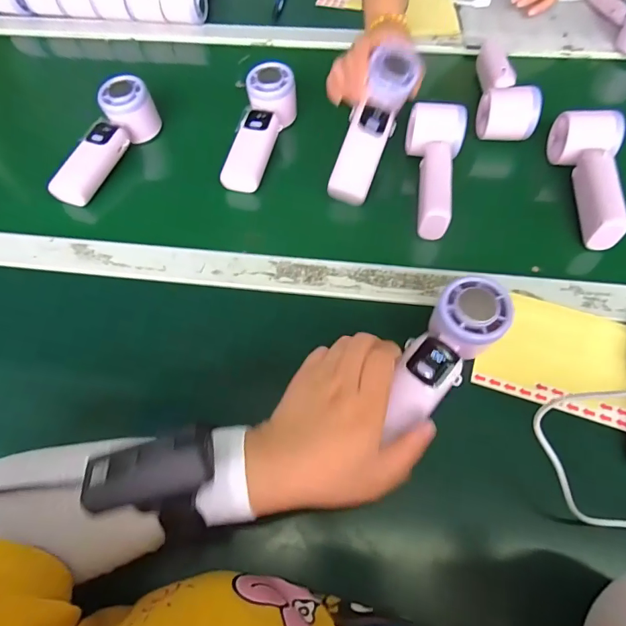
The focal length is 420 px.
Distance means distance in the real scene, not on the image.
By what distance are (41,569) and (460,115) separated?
51.6 cm

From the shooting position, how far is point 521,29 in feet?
2.045

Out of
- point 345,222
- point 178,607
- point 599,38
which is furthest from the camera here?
point 599,38

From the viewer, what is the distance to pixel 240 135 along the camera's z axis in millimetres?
481

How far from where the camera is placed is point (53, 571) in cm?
22.4

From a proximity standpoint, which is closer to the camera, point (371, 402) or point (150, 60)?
point (371, 402)

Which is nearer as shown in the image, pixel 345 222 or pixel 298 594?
pixel 298 594

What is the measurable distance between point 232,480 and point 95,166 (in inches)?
15.45

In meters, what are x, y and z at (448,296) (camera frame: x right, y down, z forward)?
(0.107, -0.013, 0.329)

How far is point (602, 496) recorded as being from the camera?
12.28 inches

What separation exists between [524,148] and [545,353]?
0.269 m

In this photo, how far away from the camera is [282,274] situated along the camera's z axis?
411mm

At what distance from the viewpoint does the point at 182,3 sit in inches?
24.59

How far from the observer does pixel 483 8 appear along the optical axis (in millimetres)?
658

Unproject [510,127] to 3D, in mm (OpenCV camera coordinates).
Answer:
(227, -213, 480)

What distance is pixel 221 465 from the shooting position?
0.829 feet

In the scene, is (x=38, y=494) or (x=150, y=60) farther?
(x=150, y=60)

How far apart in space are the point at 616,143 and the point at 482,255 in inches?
7.56

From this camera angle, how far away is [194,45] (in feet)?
2.252

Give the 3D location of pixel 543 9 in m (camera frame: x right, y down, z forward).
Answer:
(0.350, -0.460, 0.633)

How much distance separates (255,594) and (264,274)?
26.5 centimetres

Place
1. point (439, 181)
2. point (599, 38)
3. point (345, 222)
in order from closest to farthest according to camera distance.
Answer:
1. point (439, 181)
2. point (345, 222)
3. point (599, 38)

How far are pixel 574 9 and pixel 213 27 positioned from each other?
561 millimetres
